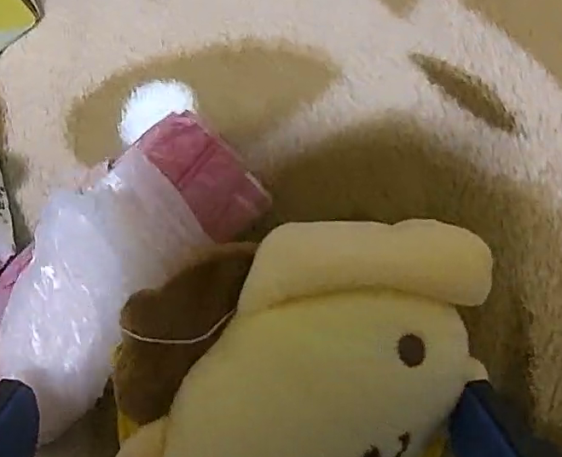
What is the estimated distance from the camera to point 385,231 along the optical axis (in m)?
0.105

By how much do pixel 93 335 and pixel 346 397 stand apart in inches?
2.38

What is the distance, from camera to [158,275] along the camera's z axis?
11.5cm

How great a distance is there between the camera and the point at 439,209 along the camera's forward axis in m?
0.136

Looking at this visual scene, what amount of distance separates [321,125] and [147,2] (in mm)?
87

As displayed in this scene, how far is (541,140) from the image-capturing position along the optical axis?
13.5cm

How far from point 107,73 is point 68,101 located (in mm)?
17

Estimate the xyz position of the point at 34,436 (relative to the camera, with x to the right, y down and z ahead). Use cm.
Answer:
(-5.6, 4.8, 10.5)

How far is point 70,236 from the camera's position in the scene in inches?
4.46

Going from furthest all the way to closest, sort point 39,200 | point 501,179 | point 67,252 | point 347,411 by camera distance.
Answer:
1. point 39,200
2. point 501,179
3. point 67,252
4. point 347,411

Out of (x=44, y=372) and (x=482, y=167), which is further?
(x=482, y=167)

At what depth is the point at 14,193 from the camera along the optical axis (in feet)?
0.550

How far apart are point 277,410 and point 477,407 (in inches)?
1.61

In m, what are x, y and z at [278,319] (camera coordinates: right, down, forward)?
(0.000, 0.017, 0.098)

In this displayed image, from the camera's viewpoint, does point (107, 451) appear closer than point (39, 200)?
Yes

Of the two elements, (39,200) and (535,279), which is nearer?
(535,279)

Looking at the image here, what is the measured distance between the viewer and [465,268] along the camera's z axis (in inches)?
4.02

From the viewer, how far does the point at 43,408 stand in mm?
119

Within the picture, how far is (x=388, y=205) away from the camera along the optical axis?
14.0 centimetres

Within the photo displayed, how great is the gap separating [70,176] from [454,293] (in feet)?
0.413

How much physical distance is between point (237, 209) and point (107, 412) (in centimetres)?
7.2

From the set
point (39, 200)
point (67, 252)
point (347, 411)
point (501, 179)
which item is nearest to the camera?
point (347, 411)

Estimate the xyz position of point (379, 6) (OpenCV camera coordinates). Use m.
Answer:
(0.033, -0.071, 0.157)
